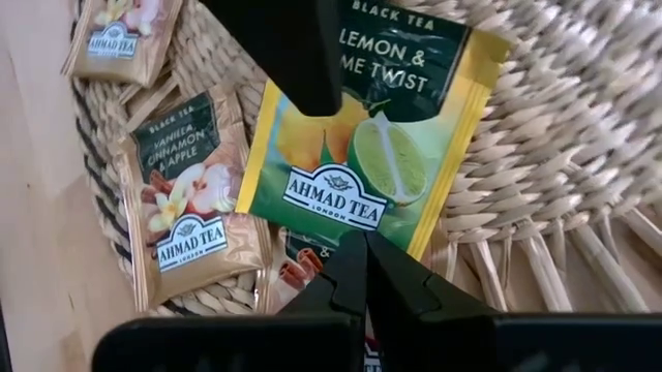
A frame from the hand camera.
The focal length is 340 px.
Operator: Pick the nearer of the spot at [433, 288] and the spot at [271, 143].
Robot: The spot at [433, 288].
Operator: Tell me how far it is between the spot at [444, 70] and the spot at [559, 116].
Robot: 3.2 cm.
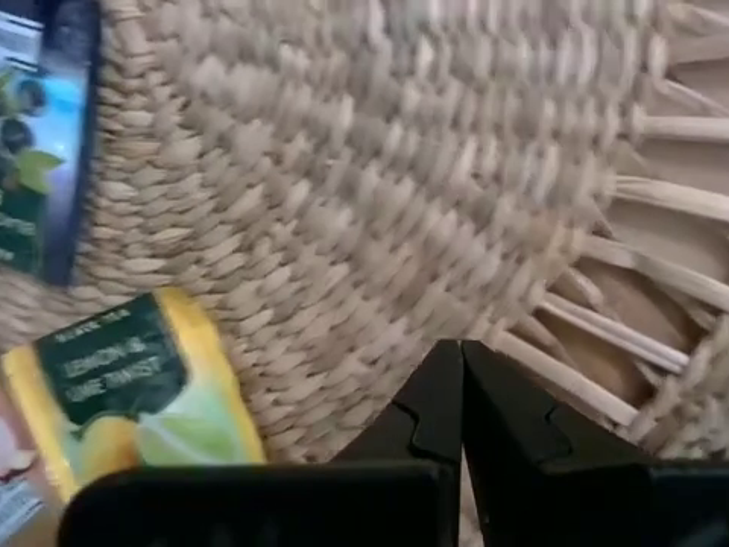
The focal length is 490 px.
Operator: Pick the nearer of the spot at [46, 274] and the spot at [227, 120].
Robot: The spot at [227, 120].
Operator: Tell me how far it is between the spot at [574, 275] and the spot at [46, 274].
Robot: 14.6 cm.
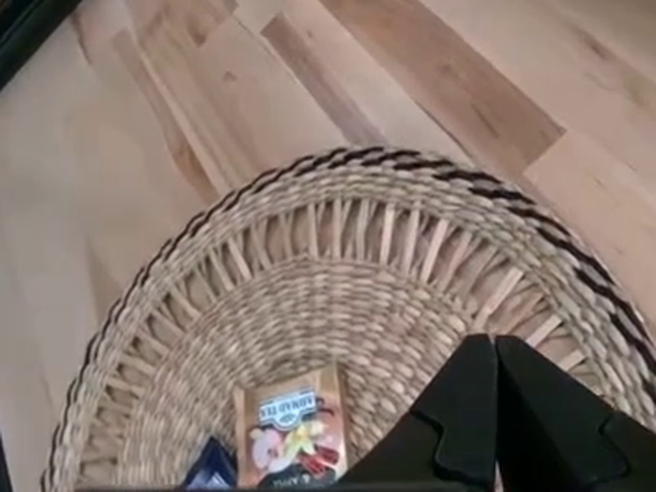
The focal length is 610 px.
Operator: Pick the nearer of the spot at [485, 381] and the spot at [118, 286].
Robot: The spot at [485, 381].
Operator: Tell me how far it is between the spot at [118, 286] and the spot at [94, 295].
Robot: 2.4 cm.
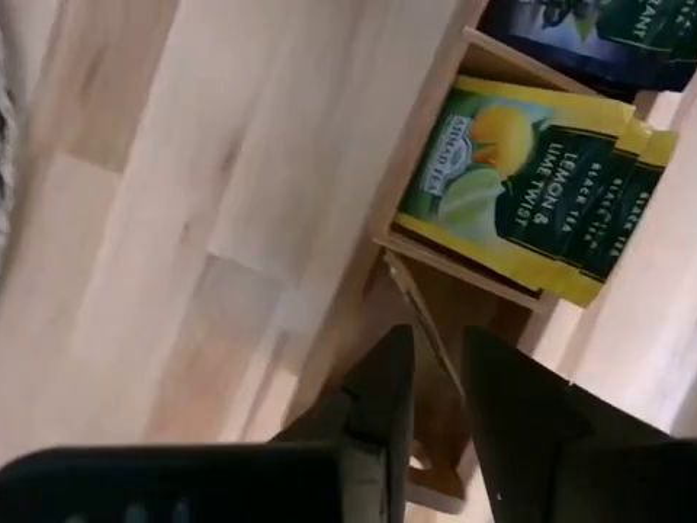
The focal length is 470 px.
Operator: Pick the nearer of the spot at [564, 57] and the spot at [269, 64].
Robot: The spot at [564, 57].
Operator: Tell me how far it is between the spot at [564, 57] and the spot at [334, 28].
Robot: 9.8 cm.
